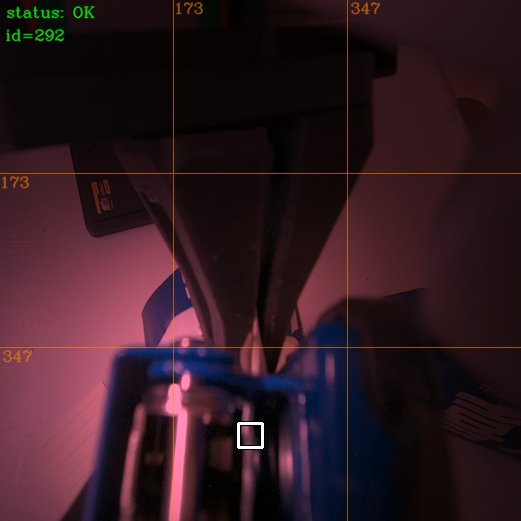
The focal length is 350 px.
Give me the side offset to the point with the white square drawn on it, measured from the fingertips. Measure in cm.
0.4 cm to the right
